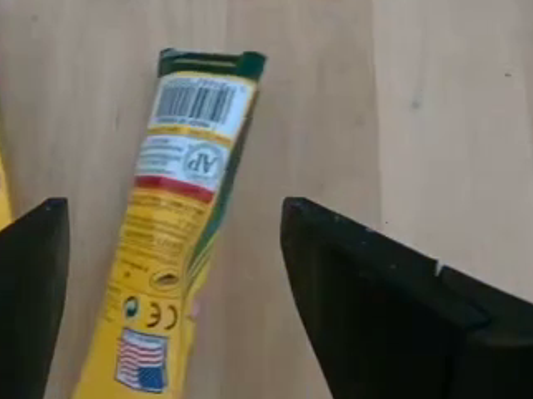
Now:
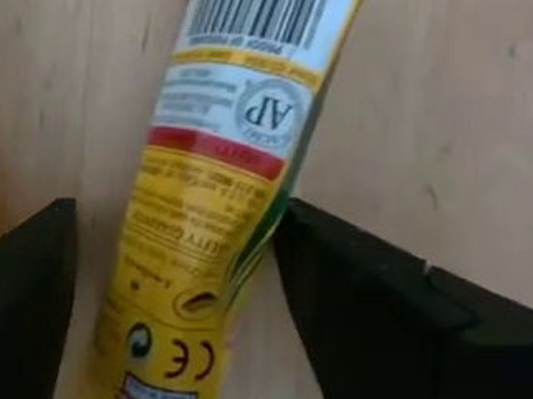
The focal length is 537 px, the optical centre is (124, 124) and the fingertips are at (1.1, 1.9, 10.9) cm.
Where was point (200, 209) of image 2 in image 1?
[163, 223]
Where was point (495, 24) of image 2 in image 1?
[346, 104]
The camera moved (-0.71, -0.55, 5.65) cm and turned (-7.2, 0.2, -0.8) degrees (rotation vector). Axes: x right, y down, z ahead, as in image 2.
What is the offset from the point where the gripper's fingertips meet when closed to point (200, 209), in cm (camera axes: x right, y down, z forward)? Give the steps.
Same point in image 1: (163, 223)
Lens distortion: small
With the camera's turn undone = (163, 223) rotated by (7.2, -0.2, 0.8) degrees = (160, 155)
Shift in y = 155 - 209 = -54 px
Pixels from centre = 155 - 124 = 31 px
Depth = (focal length * move down - pixels from centre * move ahead) / shift = (537 * (-0.55) - 31 * 5.65) / (-54) = (-295.35 - 175.15) / (-54) = -470.5 / (-54) = 8.7 cm
Right of the camera = (x - centre x) * depth / focal length = (200 - 124) * 8.7 / 537 = 1.2 cm
Down from the camera = (y - centre y) * depth / focal length = (209 - 124) * 8.7 / 537 = 1.4 cm
Offset = (right, down, depth) - fingertips = (1.2, 1.4, 8.7) - (1.1, 1.9, 10.9) = (0.1, -0.5, -2.2) cm
Between the fingers? maybe
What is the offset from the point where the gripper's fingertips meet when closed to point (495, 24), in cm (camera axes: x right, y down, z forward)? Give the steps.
Same point in image 1: (346, 104)
Lens distortion: small
With the camera's turn undone = (346, 104) rotated by (7.2, -0.2, 0.8) degrees = (347, 39)
Shift in x = 347 - 495 = -148 px
Pixels from centre = 347 - 124 = 223 px
Depth = (focal length * move right - pixels from centre * move ahead) / shift = (537 * (-0.71) - 223 * 5.65) / (-148) = (-381.27 - 1259.95) / (-148) = -1641.22 / (-148) = 11.1 cm
Right of the camera = (x - centre x) * depth / focal length = (495 - 124) * 11.1 / 537 = 7.7 cm
Down from the camera = (y - centre y) * depth / focal length = (24 - 124) * 11.1 / 537 = -2.1 cm
Offset = (right, down, depth) - fingertips = (7.7, -2.1, 11.1) - (1.1, 1.9, 10.9) = (6.6, -4.0, 0.2) cm
Between the fingers? no
